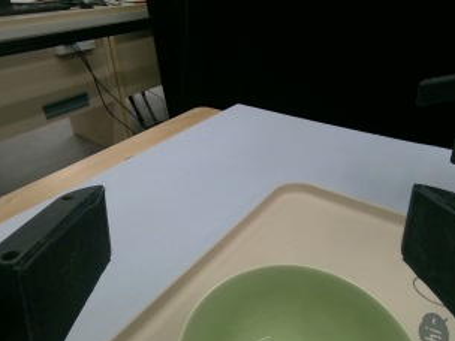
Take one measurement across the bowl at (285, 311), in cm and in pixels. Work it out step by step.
True size ~ 11.0 cm
Edges: (192, 311), (389, 311)
Size in pixels = 389 - 192 = 197 px
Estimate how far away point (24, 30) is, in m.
1.015
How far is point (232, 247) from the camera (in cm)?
31.4
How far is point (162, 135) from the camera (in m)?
0.578
